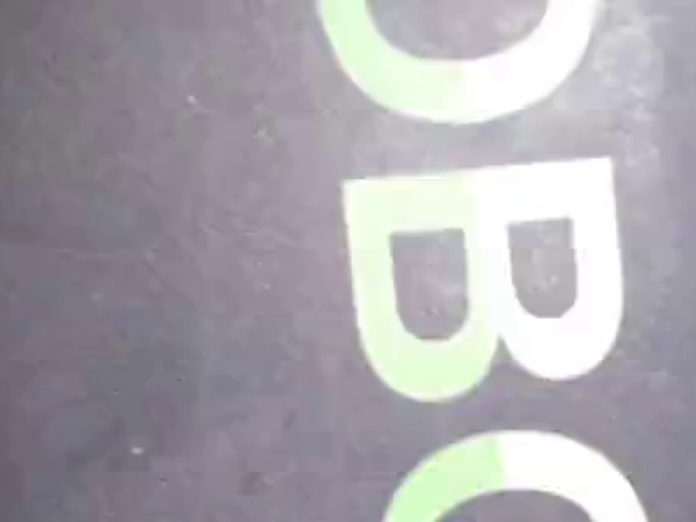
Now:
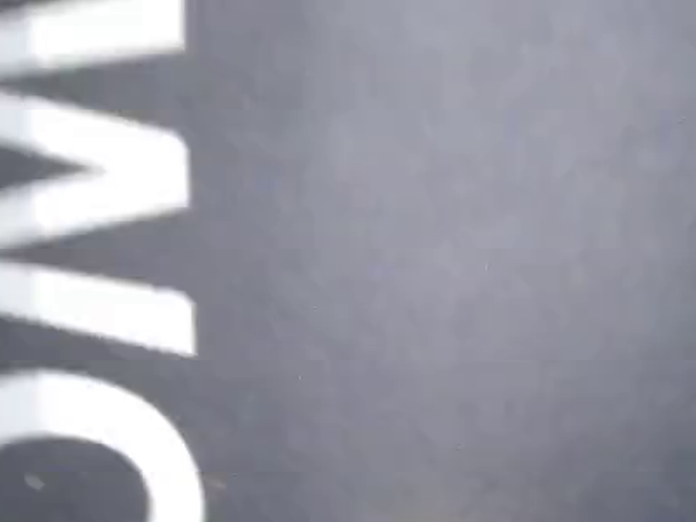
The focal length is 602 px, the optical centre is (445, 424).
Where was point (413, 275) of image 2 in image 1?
out of view
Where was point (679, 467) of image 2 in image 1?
out of view
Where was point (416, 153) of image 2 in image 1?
out of view
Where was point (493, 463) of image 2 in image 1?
out of view
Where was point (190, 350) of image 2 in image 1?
out of view
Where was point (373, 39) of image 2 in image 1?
out of view
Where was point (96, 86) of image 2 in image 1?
out of view
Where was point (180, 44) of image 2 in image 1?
out of view
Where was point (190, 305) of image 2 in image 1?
out of view
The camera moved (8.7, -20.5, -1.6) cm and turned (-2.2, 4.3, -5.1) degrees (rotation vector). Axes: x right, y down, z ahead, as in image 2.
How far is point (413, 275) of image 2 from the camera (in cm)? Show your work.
Match in image 1: out of view, so can't triangulate
Depth ≈ 9.8 cm
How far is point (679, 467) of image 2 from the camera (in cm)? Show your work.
Match in image 1: out of view, so can't triangulate
Depth ≈ 10.7 cm
